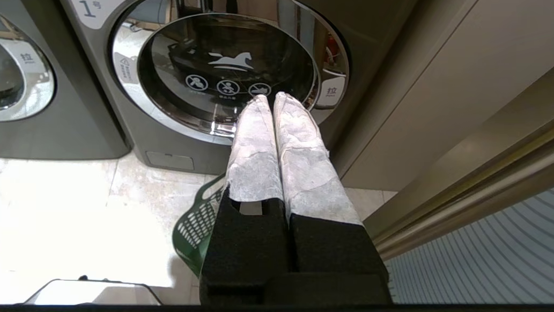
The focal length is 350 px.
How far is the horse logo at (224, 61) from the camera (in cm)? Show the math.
Physical span ≈ 7.7 cm
Edge pixels: (210, 61), (246, 61)
Span in the image = 246 - 210 = 36 px
Distance = focal length * physical span / span in the image = 350 * 7.7 / 36 = 74.9 cm
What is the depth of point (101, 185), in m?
1.234
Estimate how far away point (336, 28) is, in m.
0.647
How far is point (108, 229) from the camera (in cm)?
115.3
